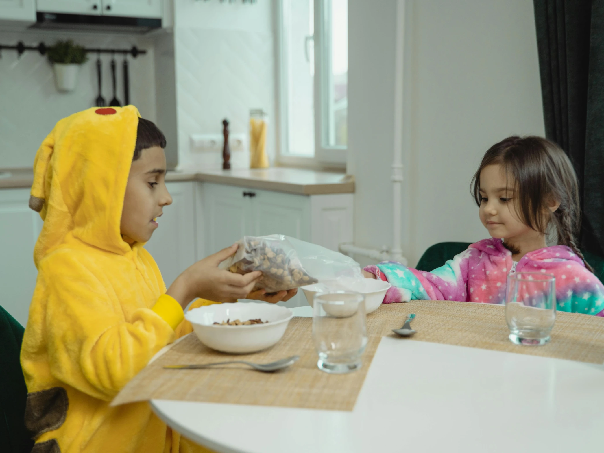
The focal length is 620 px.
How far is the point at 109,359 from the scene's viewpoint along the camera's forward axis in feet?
3.06

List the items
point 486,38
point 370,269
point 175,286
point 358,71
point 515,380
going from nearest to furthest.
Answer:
1. point 515,380
2. point 175,286
3. point 370,269
4. point 486,38
5. point 358,71

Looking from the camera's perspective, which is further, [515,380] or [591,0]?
[591,0]

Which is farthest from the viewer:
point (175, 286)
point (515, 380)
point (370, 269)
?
point (370, 269)

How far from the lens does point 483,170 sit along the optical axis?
4.87ft

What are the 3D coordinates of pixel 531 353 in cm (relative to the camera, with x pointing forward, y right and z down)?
(92, 34, 19)

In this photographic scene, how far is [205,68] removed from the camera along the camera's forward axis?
11.7ft

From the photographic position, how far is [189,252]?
11.3 feet

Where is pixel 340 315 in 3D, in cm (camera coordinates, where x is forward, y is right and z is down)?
(82, 5, 12)

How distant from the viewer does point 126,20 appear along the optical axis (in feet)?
11.0

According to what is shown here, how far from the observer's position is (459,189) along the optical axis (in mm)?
2162

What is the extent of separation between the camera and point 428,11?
87.6 inches

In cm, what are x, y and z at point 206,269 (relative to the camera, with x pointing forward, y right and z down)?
(115, -18, 8)

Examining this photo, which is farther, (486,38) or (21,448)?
(486,38)

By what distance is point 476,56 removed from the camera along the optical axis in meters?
2.06

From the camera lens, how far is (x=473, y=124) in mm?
2087

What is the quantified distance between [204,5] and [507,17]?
207cm

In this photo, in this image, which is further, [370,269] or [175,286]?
[370,269]

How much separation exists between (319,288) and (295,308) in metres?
0.12

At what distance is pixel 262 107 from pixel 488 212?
2507mm

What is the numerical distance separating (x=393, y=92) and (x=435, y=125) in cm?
22

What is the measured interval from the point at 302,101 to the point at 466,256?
2.23 meters

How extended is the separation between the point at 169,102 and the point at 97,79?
18.0 inches
